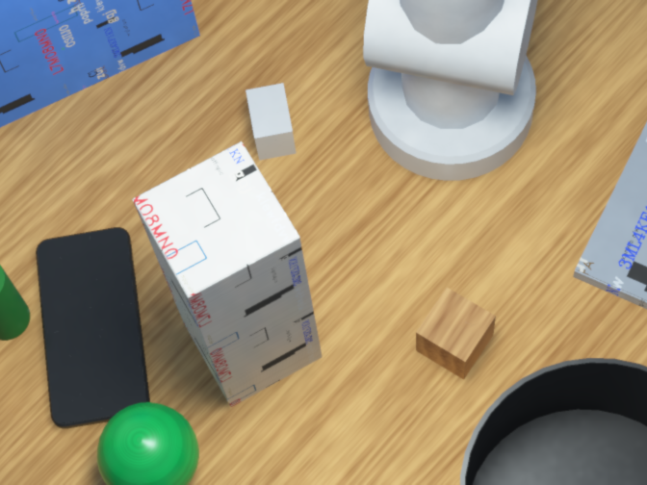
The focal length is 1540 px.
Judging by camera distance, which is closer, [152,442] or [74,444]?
[152,442]

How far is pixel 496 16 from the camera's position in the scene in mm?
957

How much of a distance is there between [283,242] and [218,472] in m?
0.23

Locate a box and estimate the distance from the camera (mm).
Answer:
(233, 271), 861 mm

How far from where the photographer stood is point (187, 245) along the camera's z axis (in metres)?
0.87

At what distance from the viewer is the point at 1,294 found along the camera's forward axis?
101.8cm

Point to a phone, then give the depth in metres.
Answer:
(90, 326), 1.071 metres

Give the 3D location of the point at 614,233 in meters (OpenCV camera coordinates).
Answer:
(0.201, -0.006, 1.070)

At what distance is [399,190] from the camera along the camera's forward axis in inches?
43.56

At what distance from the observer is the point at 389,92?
1098 mm

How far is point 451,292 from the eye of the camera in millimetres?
1033

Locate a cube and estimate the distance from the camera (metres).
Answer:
[454, 333], 1.021 metres

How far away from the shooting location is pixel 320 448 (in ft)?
3.40

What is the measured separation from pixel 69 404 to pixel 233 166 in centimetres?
25.5

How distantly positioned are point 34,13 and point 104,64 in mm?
102

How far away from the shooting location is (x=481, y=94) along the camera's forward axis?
1049 mm

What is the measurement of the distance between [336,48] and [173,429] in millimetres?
331

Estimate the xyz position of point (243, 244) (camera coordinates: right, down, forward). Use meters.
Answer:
(-0.045, 0.001, 0.867)
